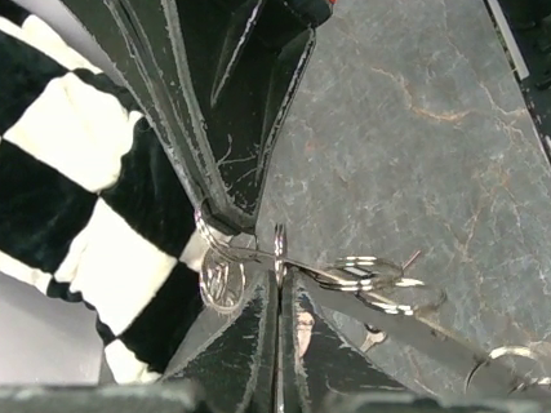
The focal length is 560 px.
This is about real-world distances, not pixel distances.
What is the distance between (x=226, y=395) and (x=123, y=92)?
82.4 cm

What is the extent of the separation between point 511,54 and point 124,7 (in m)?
0.516

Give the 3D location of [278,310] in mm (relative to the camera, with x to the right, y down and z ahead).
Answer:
(1, 22, 117)

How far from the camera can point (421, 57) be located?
0.669 meters

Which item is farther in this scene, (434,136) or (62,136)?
(62,136)

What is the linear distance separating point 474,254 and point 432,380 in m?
0.119

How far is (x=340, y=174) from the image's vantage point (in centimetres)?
67.9

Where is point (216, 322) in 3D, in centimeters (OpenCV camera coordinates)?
(-7.6, 14.9, 72.1)

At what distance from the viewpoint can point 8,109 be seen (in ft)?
2.354

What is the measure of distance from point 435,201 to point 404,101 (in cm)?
15.2

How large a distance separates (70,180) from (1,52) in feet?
0.666

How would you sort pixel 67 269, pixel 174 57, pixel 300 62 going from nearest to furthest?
pixel 174 57
pixel 300 62
pixel 67 269

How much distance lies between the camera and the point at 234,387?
7.7 cm

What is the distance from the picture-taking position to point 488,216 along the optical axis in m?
0.516

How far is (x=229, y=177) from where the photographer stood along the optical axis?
6.43 inches

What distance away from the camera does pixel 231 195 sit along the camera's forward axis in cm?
16.2

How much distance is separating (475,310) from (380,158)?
224 mm

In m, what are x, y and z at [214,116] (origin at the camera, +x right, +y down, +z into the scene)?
(-0.018, -0.027, 0.166)

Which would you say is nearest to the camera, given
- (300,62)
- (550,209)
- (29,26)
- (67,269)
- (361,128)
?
(300,62)

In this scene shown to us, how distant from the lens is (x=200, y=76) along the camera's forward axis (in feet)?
0.547

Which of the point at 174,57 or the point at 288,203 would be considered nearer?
the point at 174,57

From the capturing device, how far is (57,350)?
0.859 metres

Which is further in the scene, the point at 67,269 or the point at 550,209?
the point at 67,269
